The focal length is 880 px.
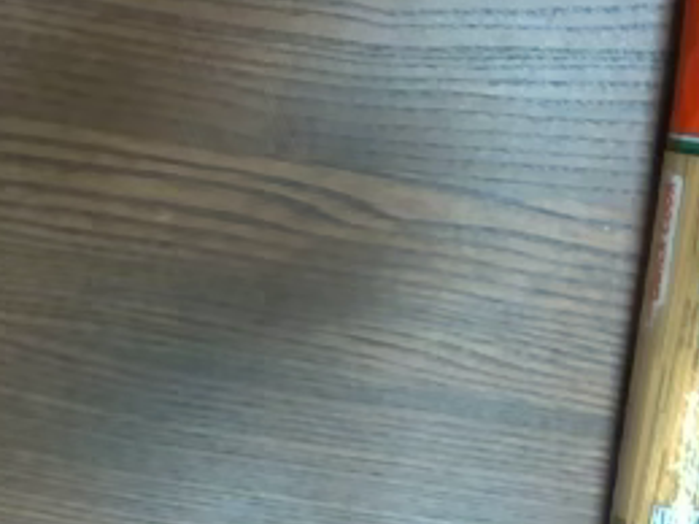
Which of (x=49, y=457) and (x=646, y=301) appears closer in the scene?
(x=646, y=301)

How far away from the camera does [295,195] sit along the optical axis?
0.29 metres

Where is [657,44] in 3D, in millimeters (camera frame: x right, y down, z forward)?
(97, -69, 279)

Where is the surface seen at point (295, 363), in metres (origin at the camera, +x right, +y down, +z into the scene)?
(-0.019, 0.035, 0.304)

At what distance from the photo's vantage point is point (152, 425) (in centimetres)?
30.9

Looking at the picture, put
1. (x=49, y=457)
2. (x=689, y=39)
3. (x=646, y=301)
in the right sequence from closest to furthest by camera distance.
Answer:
1. (x=689, y=39)
2. (x=646, y=301)
3. (x=49, y=457)

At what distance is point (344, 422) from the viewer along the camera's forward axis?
309mm

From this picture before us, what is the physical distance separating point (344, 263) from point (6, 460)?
0.14m

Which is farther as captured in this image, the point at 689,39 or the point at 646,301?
the point at 646,301

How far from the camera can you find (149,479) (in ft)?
1.03

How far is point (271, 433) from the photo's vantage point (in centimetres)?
31.0

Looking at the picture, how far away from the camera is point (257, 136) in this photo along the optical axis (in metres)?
0.28

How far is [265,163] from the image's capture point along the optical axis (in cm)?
28.8

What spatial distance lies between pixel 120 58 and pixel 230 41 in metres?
0.04

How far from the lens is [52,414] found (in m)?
0.31

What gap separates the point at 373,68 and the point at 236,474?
0.15 m

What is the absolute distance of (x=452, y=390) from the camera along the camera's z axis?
0.31 m

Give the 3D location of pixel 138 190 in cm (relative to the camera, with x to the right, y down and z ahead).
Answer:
(-6.9, -2.3, 29.0)

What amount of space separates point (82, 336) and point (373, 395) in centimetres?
10.3

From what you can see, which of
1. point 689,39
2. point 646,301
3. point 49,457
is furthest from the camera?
point 49,457

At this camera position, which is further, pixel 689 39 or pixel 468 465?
pixel 468 465

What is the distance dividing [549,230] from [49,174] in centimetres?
16.6

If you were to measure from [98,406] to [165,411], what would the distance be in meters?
0.02
